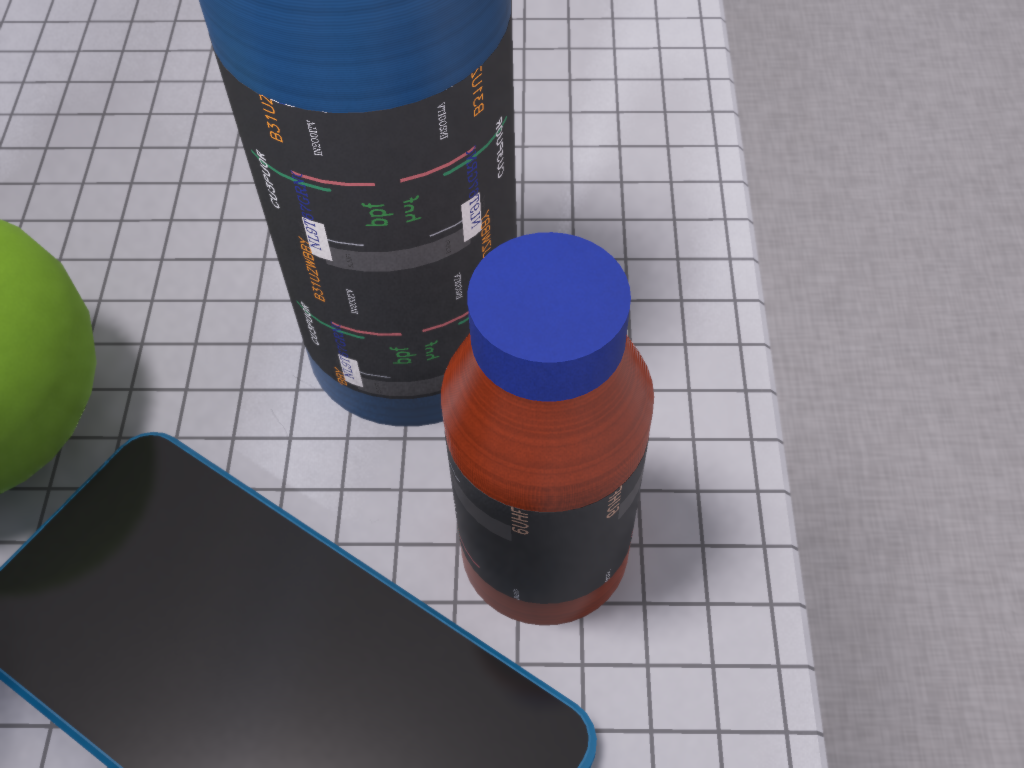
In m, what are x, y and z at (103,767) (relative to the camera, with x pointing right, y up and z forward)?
(-0.098, -0.092, 0.266)

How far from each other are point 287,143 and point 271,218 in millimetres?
37

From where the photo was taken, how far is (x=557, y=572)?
0.254 metres

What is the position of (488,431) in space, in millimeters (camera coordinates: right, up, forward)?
(-5, -9, 216)

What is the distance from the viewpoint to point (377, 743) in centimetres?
26.0

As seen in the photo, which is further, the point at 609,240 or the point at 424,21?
the point at 609,240

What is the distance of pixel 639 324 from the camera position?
0.334 metres

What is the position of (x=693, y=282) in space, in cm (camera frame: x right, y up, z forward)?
(5.6, 3.1, 34.2)

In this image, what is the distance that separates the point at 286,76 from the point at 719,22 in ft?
0.795

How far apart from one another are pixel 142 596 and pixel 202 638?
0.020 meters

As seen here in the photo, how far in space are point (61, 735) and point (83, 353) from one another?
0.312 ft

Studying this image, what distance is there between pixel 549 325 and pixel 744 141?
5.051 feet

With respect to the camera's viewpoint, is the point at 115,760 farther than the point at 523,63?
No

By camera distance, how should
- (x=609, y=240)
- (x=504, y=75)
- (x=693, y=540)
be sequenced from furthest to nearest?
(x=609, y=240) → (x=693, y=540) → (x=504, y=75)

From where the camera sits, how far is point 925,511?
1.323m

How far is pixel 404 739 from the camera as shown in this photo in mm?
260

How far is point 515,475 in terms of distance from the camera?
0.219 m

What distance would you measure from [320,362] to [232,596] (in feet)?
0.221

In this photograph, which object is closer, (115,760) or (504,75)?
(504,75)

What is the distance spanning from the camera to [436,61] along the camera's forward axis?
21.1 centimetres

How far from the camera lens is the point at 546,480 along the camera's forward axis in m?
0.218

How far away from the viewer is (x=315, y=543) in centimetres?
28.8

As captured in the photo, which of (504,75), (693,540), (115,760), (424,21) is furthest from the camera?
(693,540)
